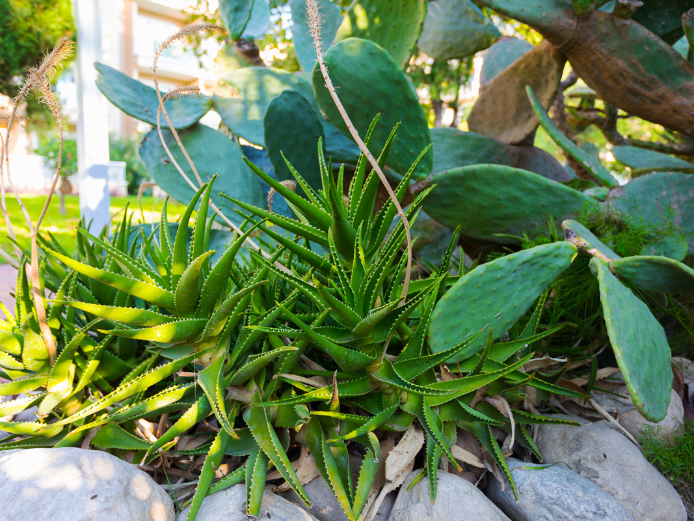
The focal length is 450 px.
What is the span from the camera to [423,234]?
65.8 inches

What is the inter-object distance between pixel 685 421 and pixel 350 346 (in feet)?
3.29

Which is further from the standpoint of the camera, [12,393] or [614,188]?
[614,188]

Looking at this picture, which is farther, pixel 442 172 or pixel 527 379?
pixel 442 172

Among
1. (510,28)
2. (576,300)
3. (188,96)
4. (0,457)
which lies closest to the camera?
(0,457)

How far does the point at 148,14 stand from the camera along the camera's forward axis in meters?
15.9

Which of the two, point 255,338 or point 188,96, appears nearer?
point 255,338

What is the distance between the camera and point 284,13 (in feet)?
12.2

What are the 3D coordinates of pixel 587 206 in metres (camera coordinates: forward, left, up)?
(1.34, -0.73, 0.16)

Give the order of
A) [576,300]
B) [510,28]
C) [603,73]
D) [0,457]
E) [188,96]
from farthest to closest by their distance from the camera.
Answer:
[510,28] → [188,96] → [603,73] → [576,300] → [0,457]

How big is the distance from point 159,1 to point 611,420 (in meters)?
17.8

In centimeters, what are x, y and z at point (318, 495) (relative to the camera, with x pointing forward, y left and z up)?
(96, 6, -50)

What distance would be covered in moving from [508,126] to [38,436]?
6.34 feet

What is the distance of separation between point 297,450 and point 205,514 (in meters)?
0.25

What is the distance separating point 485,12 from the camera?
12.2ft

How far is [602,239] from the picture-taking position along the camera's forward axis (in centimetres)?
135

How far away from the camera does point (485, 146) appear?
5.98 feet

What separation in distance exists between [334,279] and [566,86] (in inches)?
77.0

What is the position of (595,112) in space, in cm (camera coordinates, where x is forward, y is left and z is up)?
(302, -169, 100)

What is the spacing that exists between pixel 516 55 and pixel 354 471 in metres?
2.18

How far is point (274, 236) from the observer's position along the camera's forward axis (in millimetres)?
893

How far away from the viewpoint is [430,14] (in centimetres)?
227

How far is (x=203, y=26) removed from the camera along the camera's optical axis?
0.95 meters
